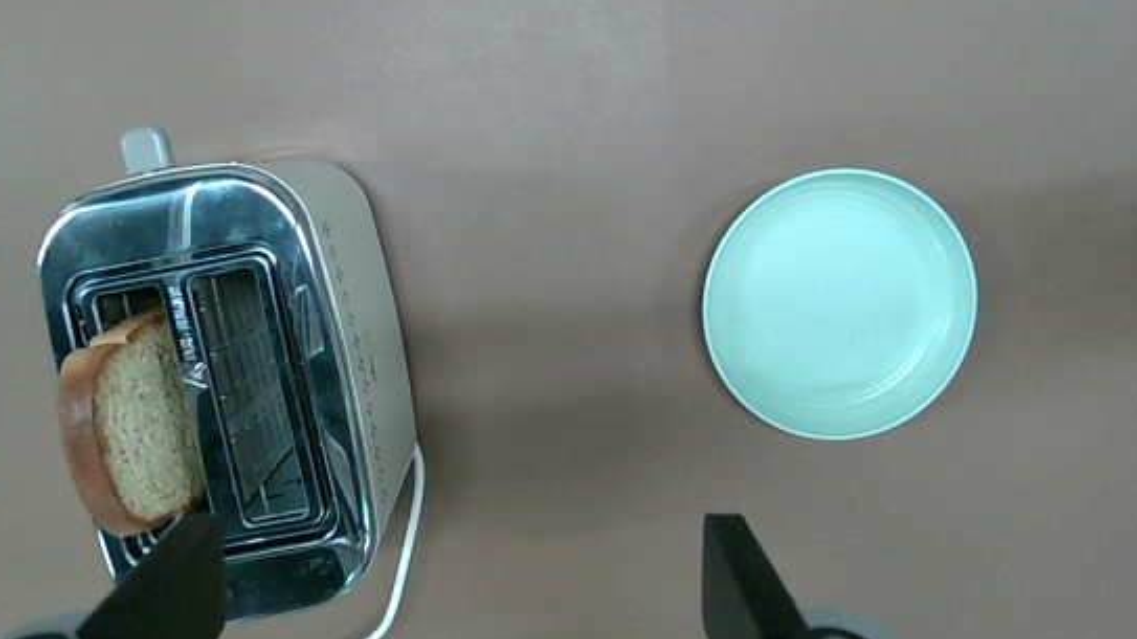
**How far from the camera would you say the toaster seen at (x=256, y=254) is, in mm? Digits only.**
423

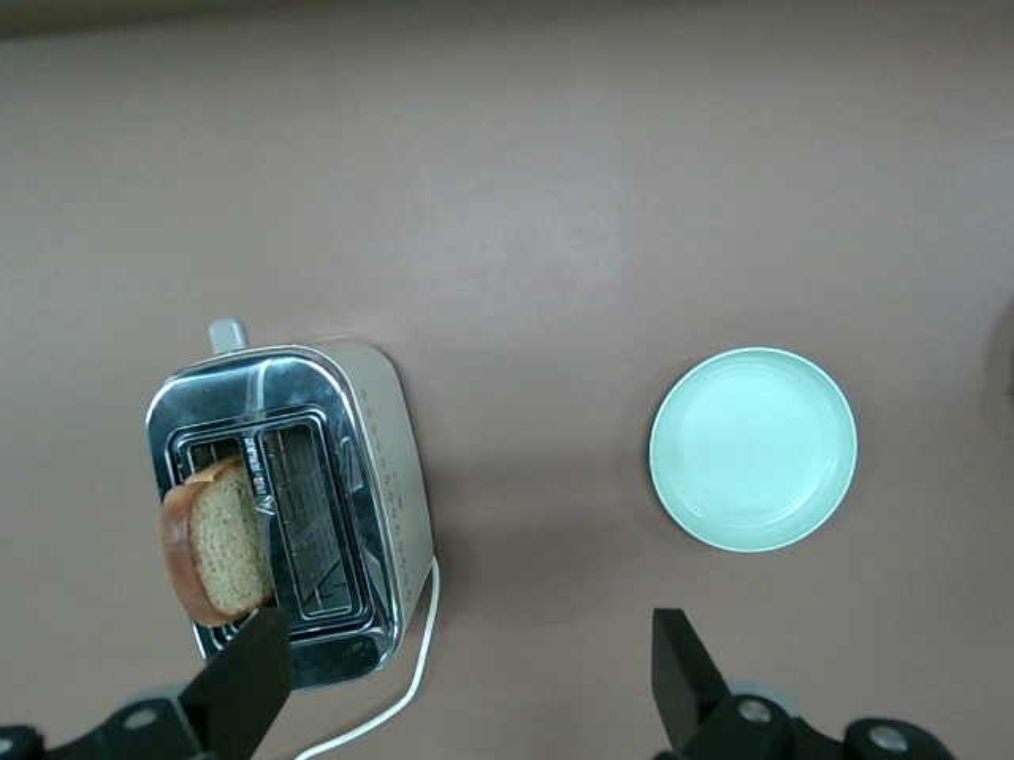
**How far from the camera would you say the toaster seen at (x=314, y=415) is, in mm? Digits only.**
424

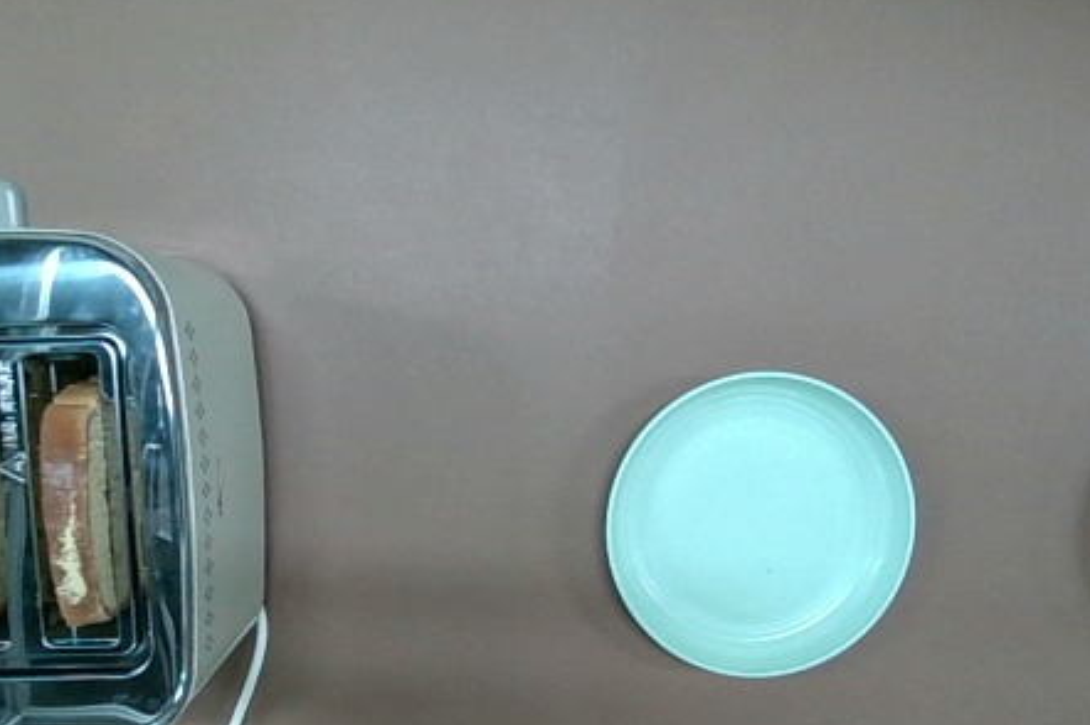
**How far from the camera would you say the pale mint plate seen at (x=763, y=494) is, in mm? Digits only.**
625

